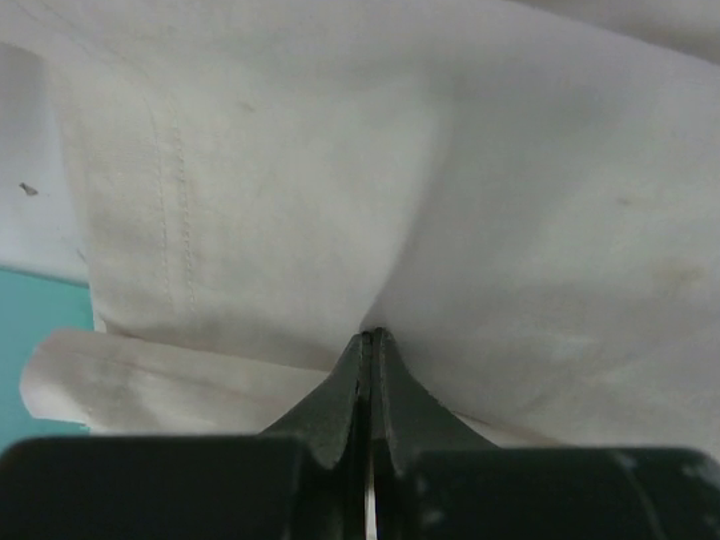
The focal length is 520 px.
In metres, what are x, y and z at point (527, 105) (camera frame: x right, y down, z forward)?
(0.036, -0.035, 0.111)

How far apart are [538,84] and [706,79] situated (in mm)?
32

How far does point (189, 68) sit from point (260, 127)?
0.067ft

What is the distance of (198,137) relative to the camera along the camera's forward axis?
0.434 feet

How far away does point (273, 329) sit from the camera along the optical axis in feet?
0.51

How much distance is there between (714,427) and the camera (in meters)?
0.14

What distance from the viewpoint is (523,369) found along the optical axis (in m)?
0.14

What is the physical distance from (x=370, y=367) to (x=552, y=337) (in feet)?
0.18

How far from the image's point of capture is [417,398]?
0.10 meters

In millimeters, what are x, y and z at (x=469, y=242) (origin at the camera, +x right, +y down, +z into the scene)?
(27, -7, 130)

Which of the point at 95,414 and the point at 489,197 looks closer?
the point at 489,197

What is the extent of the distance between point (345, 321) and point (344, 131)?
54mm

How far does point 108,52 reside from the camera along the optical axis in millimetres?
125

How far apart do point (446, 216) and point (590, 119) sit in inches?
1.51

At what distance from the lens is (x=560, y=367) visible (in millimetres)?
142

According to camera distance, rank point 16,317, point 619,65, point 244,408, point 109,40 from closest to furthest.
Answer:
point 619,65, point 109,40, point 244,408, point 16,317

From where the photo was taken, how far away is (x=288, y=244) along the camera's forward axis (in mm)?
140

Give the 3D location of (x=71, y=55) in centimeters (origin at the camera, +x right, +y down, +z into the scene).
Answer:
(-6.9, -5.2, 12.7)

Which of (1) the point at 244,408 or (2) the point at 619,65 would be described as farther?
(1) the point at 244,408

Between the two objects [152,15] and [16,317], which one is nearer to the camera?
[152,15]

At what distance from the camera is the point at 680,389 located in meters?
0.14

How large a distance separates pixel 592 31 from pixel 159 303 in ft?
0.44

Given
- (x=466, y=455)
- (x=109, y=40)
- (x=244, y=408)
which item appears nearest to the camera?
(x=466, y=455)
